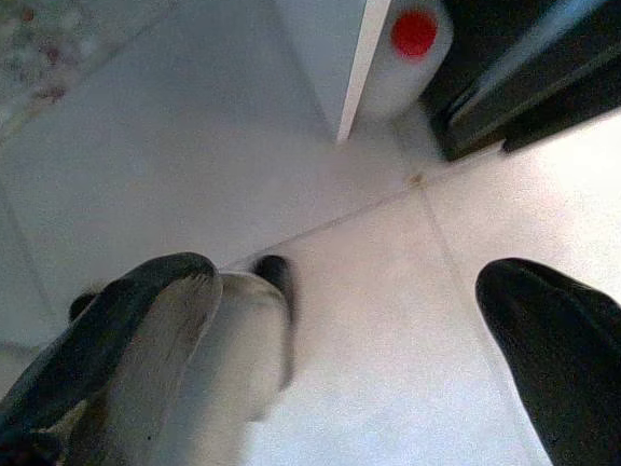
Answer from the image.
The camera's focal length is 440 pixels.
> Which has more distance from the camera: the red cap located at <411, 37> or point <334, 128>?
point <334, 128>
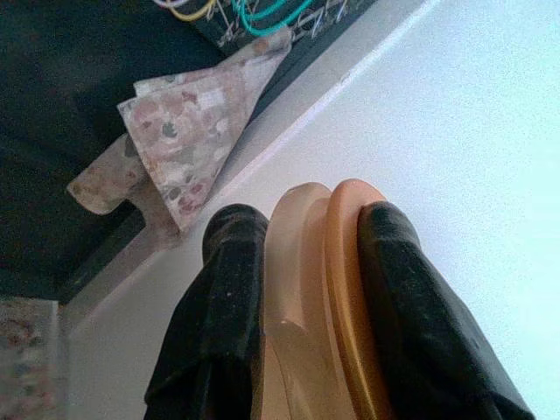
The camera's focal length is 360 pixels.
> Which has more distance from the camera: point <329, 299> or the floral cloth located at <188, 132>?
the floral cloth located at <188, 132>
